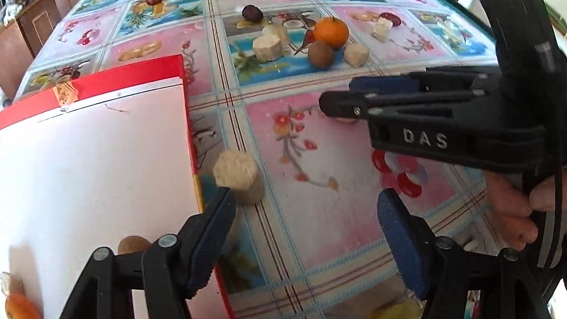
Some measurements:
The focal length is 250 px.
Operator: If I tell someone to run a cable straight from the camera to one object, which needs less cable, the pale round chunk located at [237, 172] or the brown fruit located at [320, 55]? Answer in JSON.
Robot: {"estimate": "the pale round chunk"}
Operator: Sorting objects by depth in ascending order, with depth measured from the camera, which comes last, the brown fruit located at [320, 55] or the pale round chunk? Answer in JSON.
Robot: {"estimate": "the brown fruit"}
